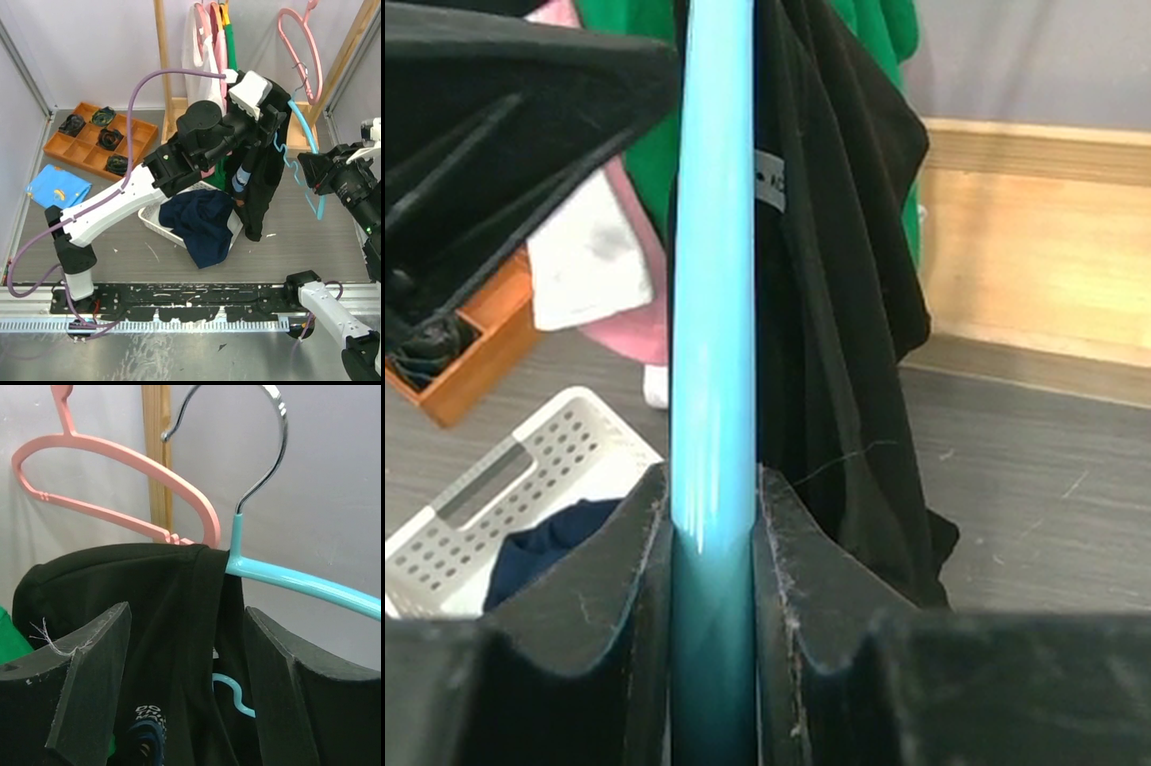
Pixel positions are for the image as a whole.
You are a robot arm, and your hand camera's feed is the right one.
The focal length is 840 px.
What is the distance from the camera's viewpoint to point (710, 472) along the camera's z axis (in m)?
0.114

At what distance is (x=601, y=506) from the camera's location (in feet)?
2.065

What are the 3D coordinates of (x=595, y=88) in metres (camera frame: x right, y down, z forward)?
(-0.034, -0.058, 0.163)

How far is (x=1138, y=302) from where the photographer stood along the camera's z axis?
67.8 centimetres

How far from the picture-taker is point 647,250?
362 mm

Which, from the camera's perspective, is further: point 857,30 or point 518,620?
point 857,30

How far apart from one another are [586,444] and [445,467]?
150 millimetres

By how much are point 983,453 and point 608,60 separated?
52.5 cm

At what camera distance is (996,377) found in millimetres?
661

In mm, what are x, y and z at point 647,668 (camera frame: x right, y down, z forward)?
(-12, 28, 81)

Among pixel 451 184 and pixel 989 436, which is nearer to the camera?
pixel 451 184

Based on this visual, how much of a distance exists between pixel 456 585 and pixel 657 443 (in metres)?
0.194

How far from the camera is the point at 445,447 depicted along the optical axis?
0.737 meters

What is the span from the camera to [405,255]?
0.538 ft

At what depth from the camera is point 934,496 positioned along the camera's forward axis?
624mm

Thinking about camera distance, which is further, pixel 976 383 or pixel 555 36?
pixel 976 383

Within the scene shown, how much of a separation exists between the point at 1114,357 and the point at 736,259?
21.22 inches
